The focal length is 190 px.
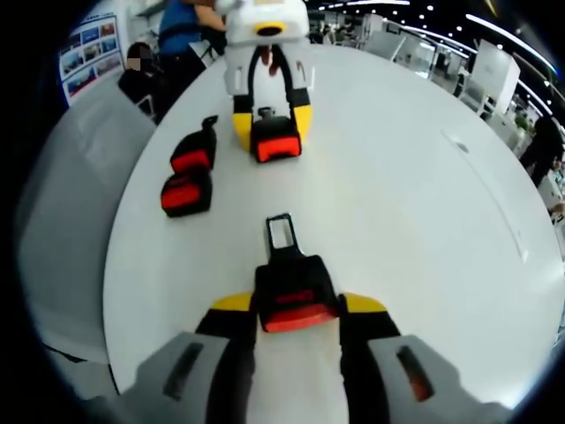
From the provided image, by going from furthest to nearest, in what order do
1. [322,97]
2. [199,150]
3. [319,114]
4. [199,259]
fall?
[322,97]
[319,114]
[199,150]
[199,259]

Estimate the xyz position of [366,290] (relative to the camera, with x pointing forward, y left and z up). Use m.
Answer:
(0.129, -0.059, -0.059)

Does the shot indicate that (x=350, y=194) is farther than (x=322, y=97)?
No

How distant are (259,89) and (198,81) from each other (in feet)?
1.180

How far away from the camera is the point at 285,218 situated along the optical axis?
0.157 metres

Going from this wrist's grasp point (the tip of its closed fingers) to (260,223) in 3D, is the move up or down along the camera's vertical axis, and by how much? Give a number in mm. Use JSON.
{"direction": "up", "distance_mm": 54}

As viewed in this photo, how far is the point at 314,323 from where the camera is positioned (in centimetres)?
9.9

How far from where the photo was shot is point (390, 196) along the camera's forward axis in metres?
0.177

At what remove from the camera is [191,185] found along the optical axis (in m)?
0.152

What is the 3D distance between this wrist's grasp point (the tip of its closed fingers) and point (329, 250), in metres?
0.049

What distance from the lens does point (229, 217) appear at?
16.8cm

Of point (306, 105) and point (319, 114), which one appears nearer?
point (306, 105)

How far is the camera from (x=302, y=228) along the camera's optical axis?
16.0 cm

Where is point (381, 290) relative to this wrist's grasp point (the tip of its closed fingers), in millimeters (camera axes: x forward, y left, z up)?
(2, -68, 2)

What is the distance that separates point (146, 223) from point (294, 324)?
0.190m

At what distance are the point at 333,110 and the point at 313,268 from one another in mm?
275

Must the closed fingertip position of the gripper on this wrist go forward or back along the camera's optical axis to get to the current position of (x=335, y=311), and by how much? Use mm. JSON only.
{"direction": "back", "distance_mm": 25}

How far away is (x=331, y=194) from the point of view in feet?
0.588

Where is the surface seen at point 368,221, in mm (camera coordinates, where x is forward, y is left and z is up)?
(162, -72, -6)

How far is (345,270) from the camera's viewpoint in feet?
0.454

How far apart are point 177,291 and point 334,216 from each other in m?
0.155

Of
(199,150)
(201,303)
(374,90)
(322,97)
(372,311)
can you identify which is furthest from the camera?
(374,90)

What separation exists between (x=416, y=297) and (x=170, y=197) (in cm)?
23.6

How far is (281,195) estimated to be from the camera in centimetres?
18.0

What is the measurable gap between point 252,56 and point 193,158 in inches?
5.07

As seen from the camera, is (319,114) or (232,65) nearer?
(232,65)

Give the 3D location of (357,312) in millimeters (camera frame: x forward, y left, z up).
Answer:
(82, -34, -50)
